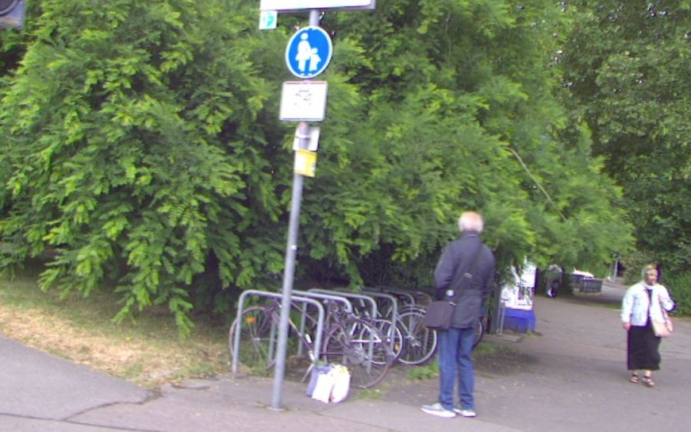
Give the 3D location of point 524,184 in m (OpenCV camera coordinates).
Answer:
(2.46, -0.41, 11.37)

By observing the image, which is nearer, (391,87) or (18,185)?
(18,185)

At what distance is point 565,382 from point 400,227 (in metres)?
3.24

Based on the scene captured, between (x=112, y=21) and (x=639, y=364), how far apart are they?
830cm

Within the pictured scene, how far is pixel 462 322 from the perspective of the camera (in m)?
7.03

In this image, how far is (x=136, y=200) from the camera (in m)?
7.94

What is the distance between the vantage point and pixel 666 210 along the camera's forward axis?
89.4 ft

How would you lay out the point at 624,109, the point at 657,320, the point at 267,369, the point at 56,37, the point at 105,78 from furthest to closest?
the point at 624,109 > the point at 657,320 > the point at 56,37 > the point at 267,369 > the point at 105,78

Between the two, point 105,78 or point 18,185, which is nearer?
point 105,78

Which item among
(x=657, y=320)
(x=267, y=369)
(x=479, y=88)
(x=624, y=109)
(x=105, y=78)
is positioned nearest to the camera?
(x=105, y=78)

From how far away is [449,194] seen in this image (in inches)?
346

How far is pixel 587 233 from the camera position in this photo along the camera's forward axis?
942 cm

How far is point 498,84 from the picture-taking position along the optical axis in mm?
11275

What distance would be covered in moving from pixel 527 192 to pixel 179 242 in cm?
535

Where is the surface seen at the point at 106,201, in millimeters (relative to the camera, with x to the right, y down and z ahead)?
(-2459, -150, 7820)

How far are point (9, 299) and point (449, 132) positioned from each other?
5.72 m

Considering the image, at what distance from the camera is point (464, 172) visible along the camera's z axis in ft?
31.9

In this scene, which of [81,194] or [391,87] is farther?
[391,87]

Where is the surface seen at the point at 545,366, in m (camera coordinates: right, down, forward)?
(2.88, 2.12, 11.80)

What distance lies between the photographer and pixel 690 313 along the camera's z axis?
25.2 meters

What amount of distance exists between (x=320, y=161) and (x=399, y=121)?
1264 millimetres

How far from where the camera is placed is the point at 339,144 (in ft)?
27.2

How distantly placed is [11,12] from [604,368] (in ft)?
35.4
